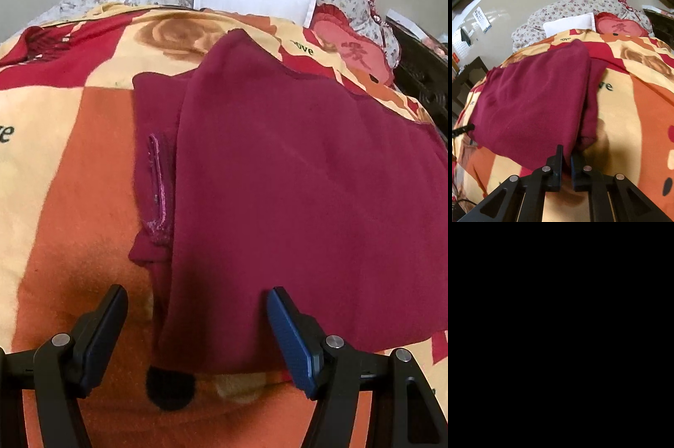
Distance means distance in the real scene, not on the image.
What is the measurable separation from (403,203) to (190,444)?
0.251 metres

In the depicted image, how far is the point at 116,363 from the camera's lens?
0.112 m

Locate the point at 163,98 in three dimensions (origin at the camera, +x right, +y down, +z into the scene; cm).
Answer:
(-4.0, -8.7, 15.8)

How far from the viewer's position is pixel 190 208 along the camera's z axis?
5.16 inches

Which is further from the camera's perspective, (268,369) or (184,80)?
(184,80)

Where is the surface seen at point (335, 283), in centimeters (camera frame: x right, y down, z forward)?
(7.2, 3.7, 15.0)

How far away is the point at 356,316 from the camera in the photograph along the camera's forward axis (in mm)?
145

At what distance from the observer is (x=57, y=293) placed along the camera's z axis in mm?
116

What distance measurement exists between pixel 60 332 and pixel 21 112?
180 millimetres

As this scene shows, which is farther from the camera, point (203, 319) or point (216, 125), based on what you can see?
point (216, 125)

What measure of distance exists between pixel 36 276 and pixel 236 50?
222mm

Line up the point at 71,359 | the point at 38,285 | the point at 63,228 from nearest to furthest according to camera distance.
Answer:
the point at 71,359 → the point at 38,285 → the point at 63,228

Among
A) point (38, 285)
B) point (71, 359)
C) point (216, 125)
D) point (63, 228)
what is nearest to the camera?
point (71, 359)

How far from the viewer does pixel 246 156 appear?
16.1 centimetres

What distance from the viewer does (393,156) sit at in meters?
0.214

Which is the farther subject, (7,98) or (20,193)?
(7,98)

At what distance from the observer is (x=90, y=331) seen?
7.3cm

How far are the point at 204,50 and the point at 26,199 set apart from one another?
26.6 cm

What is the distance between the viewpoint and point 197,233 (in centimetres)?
12.9

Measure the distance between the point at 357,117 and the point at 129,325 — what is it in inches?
10.34

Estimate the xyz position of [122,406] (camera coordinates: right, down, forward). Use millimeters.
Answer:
(-50, 96, 100)

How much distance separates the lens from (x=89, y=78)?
176mm

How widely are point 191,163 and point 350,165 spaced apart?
136 mm
